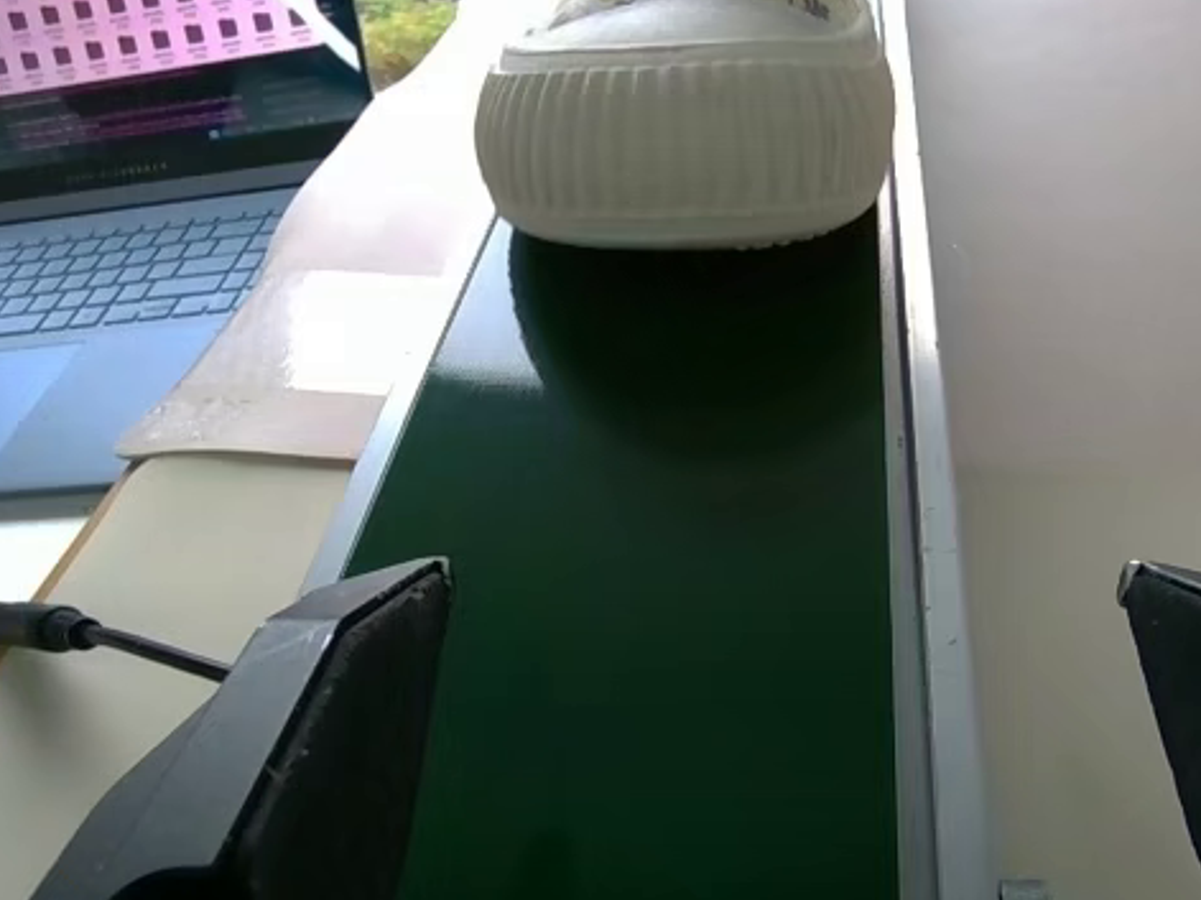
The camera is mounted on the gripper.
> To pick up the ribbed sole, how wide is it across? Report lengths in cm. Leave out the unit.
3.1
> The ribbed sole — how long is it? Report lengths in cm. Leave out the unit.
7.5
